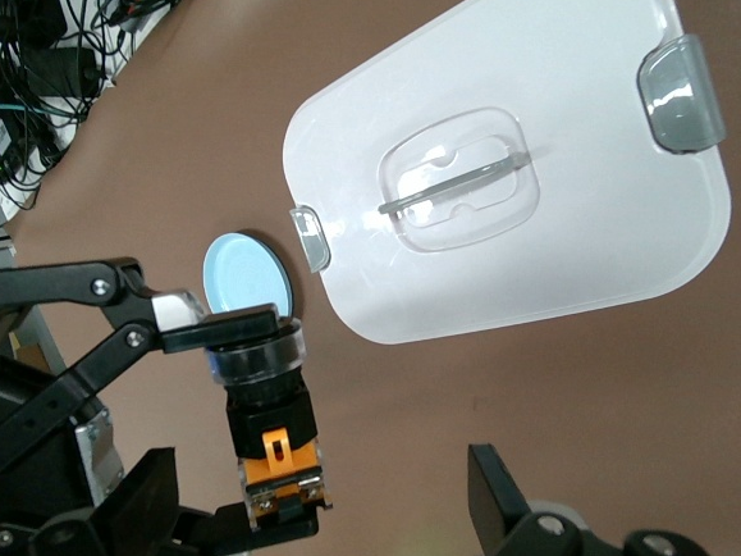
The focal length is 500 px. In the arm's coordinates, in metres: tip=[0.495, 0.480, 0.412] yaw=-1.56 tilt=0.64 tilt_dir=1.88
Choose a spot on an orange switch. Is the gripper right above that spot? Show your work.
Orange switch: at (269, 414)
Going straight down, the gripper lands at: (540, 269)
Gap right in the picture ≈ -0.028 m
Gap up in the picture ≈ 0.003 m
Picture right, in the arm's axes = (cos(yaw), sin(yaw)) = (cos(-1.56), sin(-1.56)) = (0.011, -1.000)
Picture up, in the arm's axes = (-sin(yaw), cos(yaw)) = (1.000, 0.011)
Move = gap right × picture right + gap up × picture up = -0.028 × (0.011, -1.000) + 0.003 × (1.000, 0.011) = (0.003, 0.028) m
New position = tip + move = (0.495, 0.480) + (0.003, 0.028) = (0.498, 0.508) m
Distance to move = √(0.003² + 0.028²) = 0.028 m
Lined up (within 0.02 m)? 0.028 ≥ 0.02, so no
